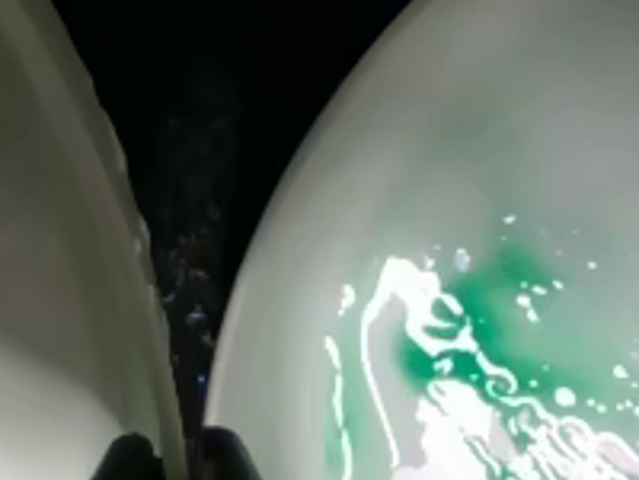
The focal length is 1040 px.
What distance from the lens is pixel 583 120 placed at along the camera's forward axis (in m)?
0.12

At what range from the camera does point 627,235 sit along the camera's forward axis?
0.12 m

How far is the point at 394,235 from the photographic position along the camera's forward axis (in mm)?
122

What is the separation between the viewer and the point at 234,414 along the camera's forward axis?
0.13m

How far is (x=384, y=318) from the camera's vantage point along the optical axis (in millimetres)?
124

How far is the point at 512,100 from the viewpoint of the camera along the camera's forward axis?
120 mm
